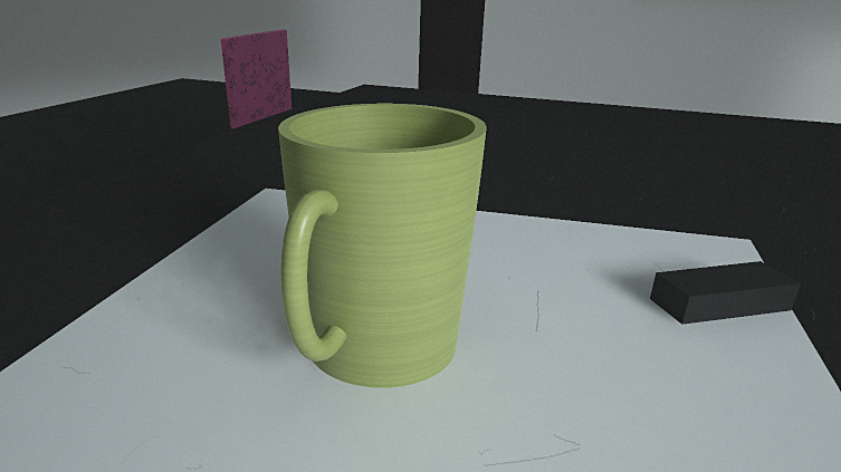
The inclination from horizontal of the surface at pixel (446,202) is 87 degrees.
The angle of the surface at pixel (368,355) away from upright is 4 degrees.
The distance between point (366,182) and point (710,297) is 211 millimetres.
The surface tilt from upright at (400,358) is 4 degrees.
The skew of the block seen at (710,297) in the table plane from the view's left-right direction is 16 degrees.
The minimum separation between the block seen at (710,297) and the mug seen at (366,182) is 123 millimetres.
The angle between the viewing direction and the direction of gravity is 66 degrees.
